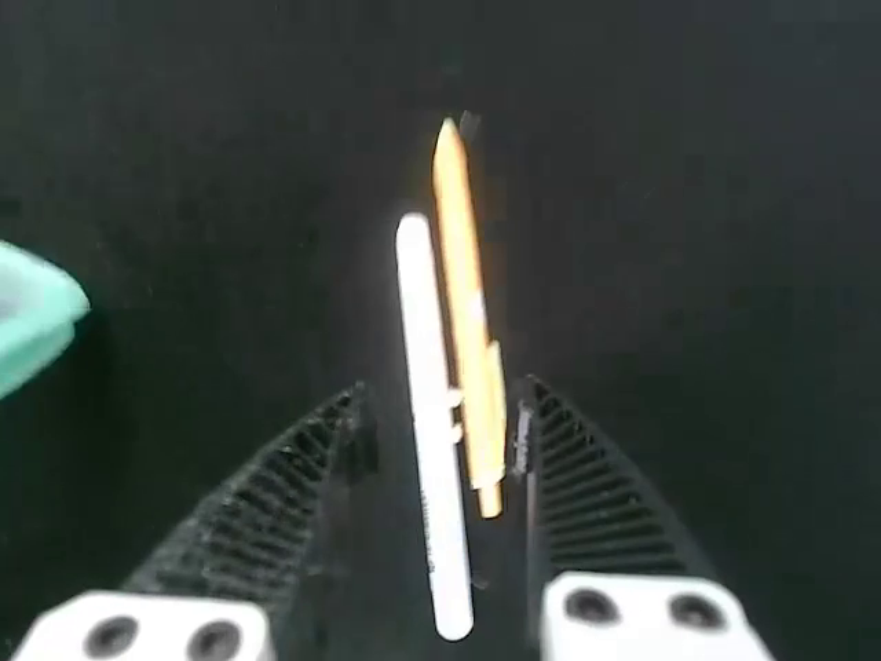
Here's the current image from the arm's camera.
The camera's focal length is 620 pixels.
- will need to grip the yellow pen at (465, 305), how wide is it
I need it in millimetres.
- I'd estimate 13 millimetres.
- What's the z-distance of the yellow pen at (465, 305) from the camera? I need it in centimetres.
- 22.4 centimetres.
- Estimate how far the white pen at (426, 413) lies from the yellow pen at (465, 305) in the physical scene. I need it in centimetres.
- About 4.2 centimetres.
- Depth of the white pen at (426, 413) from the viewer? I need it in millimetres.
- Approximately 214 millimetres.
